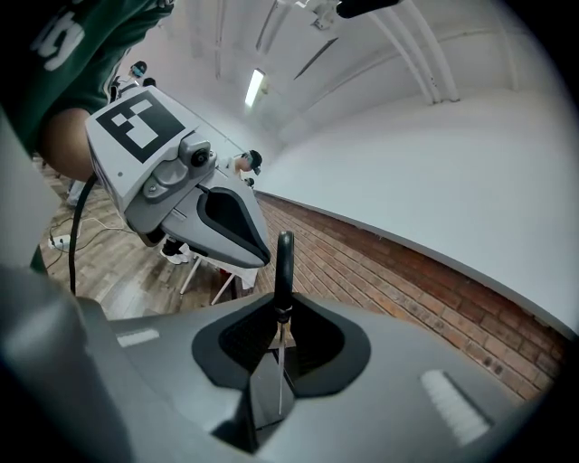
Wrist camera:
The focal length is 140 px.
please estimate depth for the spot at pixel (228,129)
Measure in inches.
Its depth is about 129 inches.
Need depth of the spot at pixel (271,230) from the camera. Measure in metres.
Close to 1.93 metres.
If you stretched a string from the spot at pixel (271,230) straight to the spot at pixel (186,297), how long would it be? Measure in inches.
roughly 53 inches
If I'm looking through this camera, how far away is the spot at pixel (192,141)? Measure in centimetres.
I'd say 9 centimetres.
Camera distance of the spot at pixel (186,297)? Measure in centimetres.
Somewhere near 115 centimetres.
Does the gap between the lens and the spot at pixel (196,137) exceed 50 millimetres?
yes
